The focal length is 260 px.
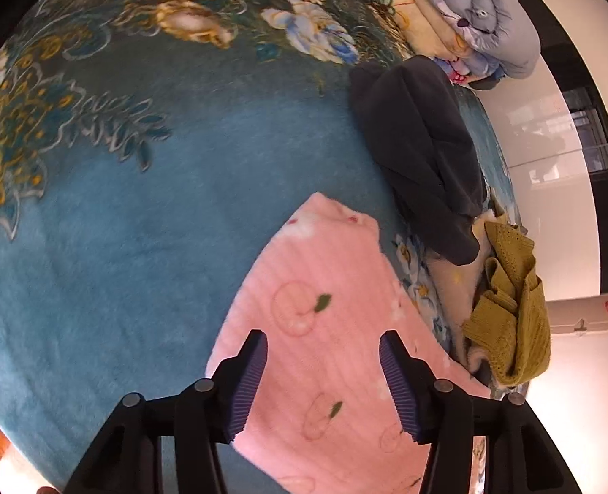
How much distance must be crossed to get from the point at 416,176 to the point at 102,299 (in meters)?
0.331

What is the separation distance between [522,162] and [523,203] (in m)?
0.268

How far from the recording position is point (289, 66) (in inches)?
10.56

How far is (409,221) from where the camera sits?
1.035ft

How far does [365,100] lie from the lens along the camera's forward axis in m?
0.285

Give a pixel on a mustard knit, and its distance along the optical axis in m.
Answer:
[515,308], 0.327 m

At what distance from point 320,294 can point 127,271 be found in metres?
0.144

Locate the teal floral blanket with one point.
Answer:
[126, 232]

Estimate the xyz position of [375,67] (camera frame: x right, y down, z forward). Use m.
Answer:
(0.107, -0.290, 0.332)

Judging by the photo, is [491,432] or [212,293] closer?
[491,432]

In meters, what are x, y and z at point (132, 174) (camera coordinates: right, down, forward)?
(-0.126, -0.056, 0.156)

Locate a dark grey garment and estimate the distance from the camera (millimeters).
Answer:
(422, 151), 277 millimeters

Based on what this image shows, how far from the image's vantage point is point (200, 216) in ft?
0.603

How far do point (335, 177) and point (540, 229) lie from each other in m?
1.717

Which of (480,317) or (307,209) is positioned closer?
(307,209)

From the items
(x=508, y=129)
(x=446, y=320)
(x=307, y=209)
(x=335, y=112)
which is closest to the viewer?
(x=307, y=209)

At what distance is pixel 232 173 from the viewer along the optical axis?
205mm

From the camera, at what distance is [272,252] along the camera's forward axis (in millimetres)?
191

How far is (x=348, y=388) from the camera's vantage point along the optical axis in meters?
0.197

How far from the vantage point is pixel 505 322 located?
0.308 meters
